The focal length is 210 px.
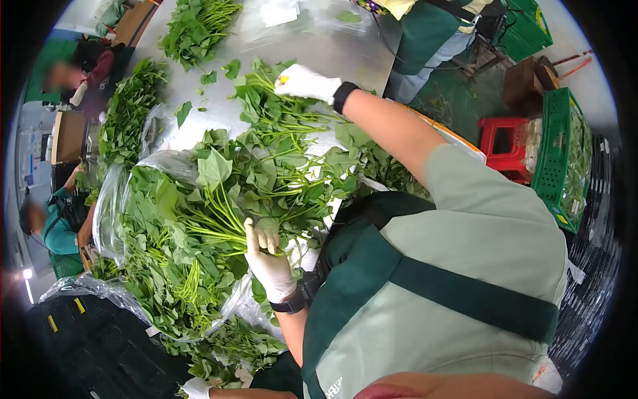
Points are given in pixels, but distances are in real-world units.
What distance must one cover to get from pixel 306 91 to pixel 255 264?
0.330 metres

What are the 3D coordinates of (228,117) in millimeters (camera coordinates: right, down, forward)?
(-251, -225, 521)

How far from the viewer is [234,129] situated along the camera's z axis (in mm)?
520

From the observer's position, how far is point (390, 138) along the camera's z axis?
1.011 feet

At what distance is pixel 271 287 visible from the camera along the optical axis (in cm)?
32.8

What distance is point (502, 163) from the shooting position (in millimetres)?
764

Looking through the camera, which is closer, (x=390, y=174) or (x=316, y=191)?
(x=316, y=191)

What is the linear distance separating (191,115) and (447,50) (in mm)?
836

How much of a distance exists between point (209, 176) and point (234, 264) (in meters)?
0.212

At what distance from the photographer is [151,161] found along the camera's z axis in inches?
15.20

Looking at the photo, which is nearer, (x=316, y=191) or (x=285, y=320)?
(x=285, y=320)

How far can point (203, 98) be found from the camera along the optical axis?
1.709 ft

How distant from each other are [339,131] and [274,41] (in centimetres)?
35.7

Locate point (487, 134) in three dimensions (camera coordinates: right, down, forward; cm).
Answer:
(113.1, -40.4, 94.2)

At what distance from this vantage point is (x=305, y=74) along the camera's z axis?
34.2cm

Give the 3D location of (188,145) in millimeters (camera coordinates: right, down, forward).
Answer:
(-416, -164, 559)

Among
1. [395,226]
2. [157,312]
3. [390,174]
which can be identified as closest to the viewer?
[395,226]

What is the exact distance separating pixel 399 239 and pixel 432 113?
51.81 inches

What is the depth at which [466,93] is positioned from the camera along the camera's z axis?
3.443 feet

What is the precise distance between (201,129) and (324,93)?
42.9 cm

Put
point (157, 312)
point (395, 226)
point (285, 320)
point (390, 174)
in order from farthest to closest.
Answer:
point (390, 174) → point (157, 312) → point (285, 320) → point (395, 226)

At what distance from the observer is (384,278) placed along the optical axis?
19.7 centimetres
